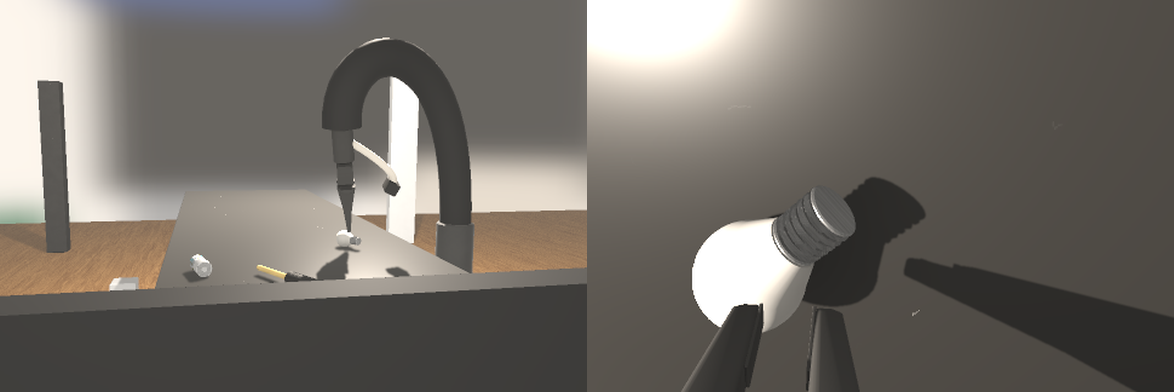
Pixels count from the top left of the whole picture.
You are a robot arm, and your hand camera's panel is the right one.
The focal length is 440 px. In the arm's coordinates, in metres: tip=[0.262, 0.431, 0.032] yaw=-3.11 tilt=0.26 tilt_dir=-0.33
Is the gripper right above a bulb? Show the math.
Bulb: at (770, 258)
Where the gripper would land: (831, 238)
Gap right in the picture ≈ -0.010 m
Gap up in the picture ≈ 0.006 m (as if seen from straight overhead; perspective puts the point's pixel below the landing spot)
Picture right, in the arm's axes = (cos(yaw), sin(yaw)) = (cos(-3.11), sin(-3.11)) = (-1.000, -0.032)
Picture up, in the arm's axes = (-sin(yaw), cos(yaw)) = (0.032, -1.000)
Move = gap right × picture right + gap up × picture up = -0.010 × (-1.000, -0.032) + 0.006 × (0.032, -1.000) = (0.010, -0.006) m
Target = tip + move = (0.262, 0.431) + (0.010, -0.006) = (0.272, 0.425) m
Distance to move = √(0.010² + (-0.006)²) = 0.012 m
Lined up (within 0.02 m)? 0.012 < 0.02, so yes
